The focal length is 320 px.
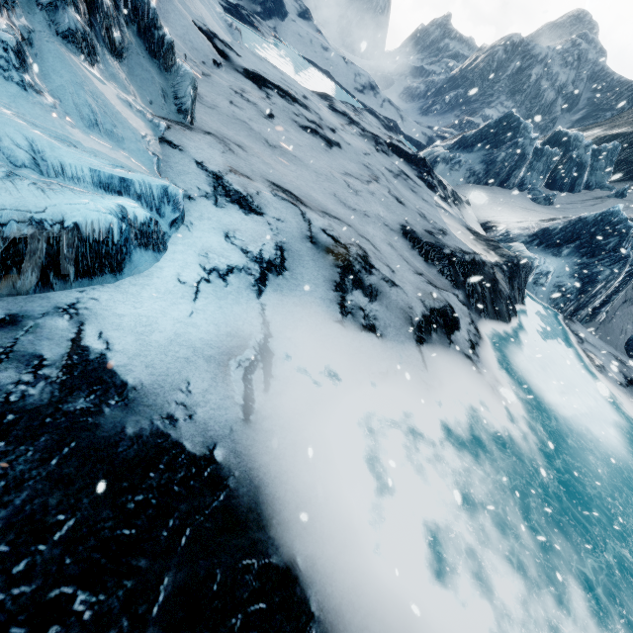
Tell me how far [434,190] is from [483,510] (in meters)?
18.4

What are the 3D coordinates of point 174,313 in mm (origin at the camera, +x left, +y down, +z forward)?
(1678, -41, 3742)

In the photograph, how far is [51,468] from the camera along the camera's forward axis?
201 cm

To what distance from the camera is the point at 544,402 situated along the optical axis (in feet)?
30.0

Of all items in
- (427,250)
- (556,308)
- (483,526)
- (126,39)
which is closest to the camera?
(483,526)

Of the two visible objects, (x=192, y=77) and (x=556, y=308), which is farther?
(x=556, y=308)

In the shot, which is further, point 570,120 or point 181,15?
point 570,120

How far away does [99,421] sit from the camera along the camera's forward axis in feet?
7.97

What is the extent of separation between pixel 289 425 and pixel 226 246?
9.42 feet

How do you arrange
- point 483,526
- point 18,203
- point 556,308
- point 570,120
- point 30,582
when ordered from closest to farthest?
point 30,582, point 18,203, point 483,526, point 556,308, point 570,120

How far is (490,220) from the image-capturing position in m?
23.5

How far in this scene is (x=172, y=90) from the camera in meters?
6.68

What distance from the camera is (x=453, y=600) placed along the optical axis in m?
3.62

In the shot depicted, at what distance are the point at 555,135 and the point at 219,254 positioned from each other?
41186 mm

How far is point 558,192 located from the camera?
31234 millimetres

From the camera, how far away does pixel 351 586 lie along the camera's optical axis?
3006mm

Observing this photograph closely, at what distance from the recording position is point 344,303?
19.5 ft

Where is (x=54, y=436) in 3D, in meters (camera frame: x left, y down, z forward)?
(1.78, 0.82, 2.16)

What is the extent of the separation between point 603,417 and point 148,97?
53.8ft

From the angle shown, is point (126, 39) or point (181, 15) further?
point (181, 15)

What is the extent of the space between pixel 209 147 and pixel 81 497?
6.51 meters

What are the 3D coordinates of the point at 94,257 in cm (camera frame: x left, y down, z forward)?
(228, -60, 325)

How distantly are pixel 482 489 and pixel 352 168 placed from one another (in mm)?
11972
